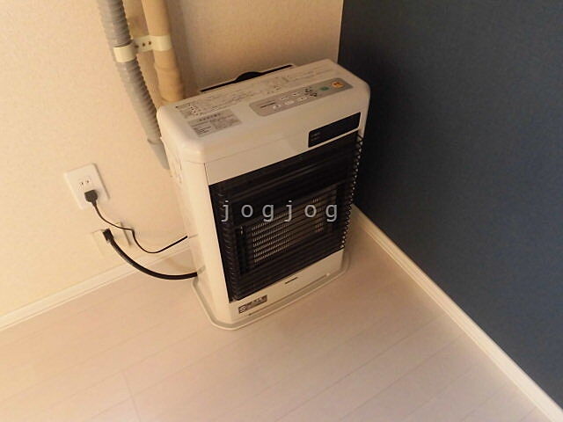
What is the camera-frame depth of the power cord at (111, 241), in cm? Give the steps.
Edges: (84, 193), (197, 276)
Actual size across the view ≈ 39.0 cm
Size in pixels = √((197 - 84)² + (276 - 193)²) = 140 px
Focal length ≈ 390 px
Depth = focal length × actual size / size in pixels = 390 × 39.0 / 140 = 108.6 cm
